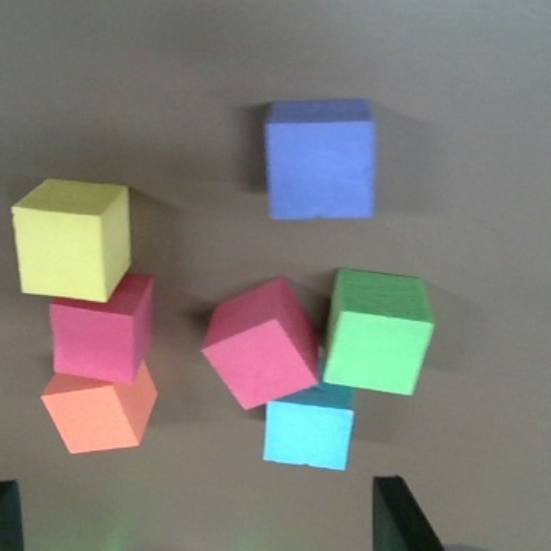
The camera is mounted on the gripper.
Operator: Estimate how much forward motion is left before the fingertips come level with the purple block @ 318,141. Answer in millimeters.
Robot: Approx. 183 mm
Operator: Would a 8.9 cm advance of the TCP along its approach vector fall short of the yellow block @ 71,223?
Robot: Yes
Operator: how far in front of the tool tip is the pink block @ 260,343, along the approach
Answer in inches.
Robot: Approx. 9.3 in
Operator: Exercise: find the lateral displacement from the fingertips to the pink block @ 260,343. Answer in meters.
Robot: 0.028 m right
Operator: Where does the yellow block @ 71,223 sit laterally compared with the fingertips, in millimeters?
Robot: 92 mm left
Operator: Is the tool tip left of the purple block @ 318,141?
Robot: Yes
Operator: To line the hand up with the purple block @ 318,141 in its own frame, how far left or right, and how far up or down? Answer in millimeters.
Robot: 57 mm right / 110 mm up
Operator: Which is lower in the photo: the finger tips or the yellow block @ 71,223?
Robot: The finger tips
